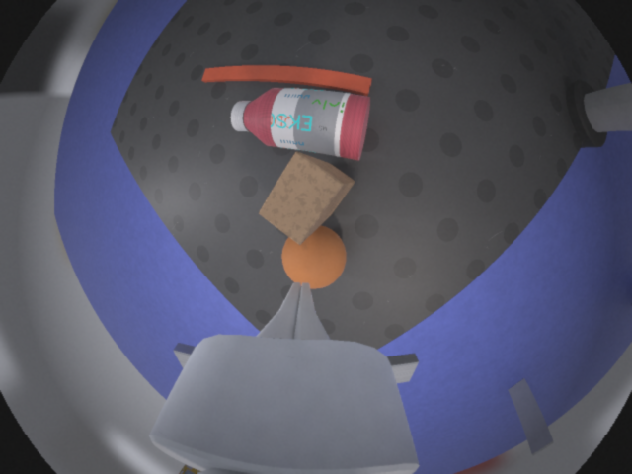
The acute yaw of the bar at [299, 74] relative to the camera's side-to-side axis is 15°.
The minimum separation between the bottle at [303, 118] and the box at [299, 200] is 6 millimeters.
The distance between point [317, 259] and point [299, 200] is 66 millimeters.
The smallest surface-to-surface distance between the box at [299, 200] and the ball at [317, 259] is 6 millimeters.
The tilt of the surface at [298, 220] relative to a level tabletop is 0°.
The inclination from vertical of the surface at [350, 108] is 73°.
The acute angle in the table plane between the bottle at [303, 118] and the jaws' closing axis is 10°.
